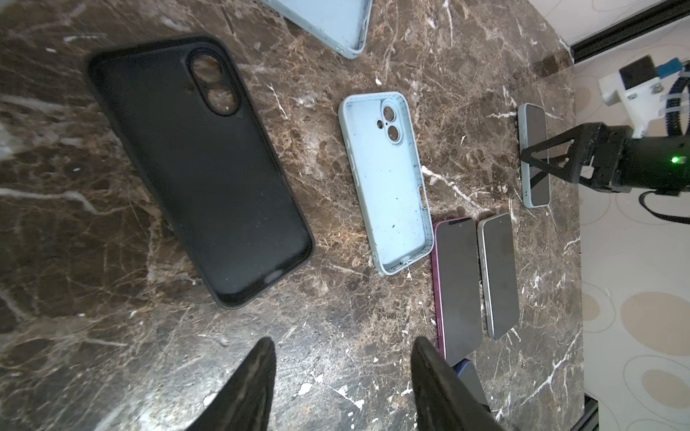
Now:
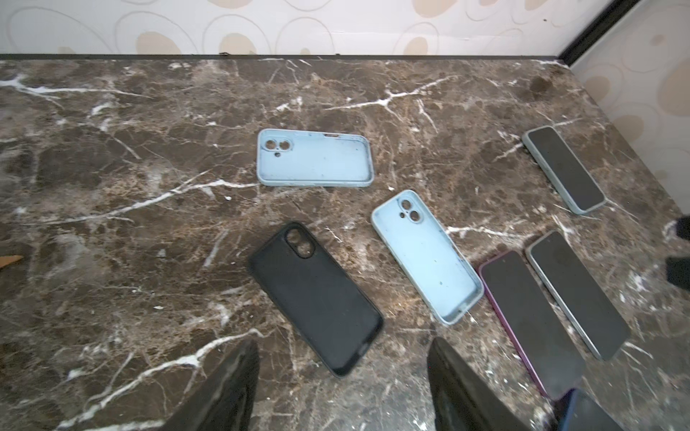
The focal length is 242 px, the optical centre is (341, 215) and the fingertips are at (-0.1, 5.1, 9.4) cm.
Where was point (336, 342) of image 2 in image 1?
[236, 258]
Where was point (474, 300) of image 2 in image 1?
[419, 256]
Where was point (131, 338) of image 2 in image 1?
out of view
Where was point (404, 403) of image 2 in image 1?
[305, 350]
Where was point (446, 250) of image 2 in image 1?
[411, 191]
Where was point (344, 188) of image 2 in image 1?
[316, 41]
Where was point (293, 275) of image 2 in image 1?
[189, 133]
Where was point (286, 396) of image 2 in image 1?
[121, 316]
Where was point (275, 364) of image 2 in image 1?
[111, 264]
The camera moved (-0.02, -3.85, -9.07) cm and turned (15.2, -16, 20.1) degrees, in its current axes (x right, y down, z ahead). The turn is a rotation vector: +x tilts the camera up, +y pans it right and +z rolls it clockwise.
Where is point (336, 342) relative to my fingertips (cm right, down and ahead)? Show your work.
In image 1: (236, 258)
Lens distortion: small
Without the rotation = (236, 258) rotated by (-15.2, 16, -20.1) degrees = (335, 347)
Shift in y = 347 - 342 = 5 px, too small to triangulate
Depth by eye ≈ 24.4 cm
Right of the camera ≈ -0.5 cm
Down from the camera ≈ 12.0 cm
Offset = (right, down, depth) - fingertips = (-0.5, 12.0, 24.4) - (-0.1, 5.1, 9.4) = (-0.4, 6.9, 15.0) cm
Between the fingers? no
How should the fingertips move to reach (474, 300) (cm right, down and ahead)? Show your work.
In image 1: (419, 256)
Lens distortion: small
Without the rotation = (419, 256) rotated by (-15.2, 16, -20.1) degrees = (537, 287)
Shift in x = 537 - 474 = 63 px
Pixels from centre = 537 - 341 = 196 px
Depth = (focal length × move right - pixels from centre × move ahead) / shift = (242 × (-0.02) - 196 × (-9.07)) / 63 = (-4.84 - (-1777.72)) / 63 = 1772.88 / 63 = 28.1 cm
Right of the camera ≈ 15.5 cm
Down from the camera ≈ 9.2 cm
Offset = (right, down, depth) - fingertips = (15.5, 9.2, 28.1) - (-0.1, 5.1, 9.4) = (15.6, 4.1, 18.7) cm
Between the fingers? no
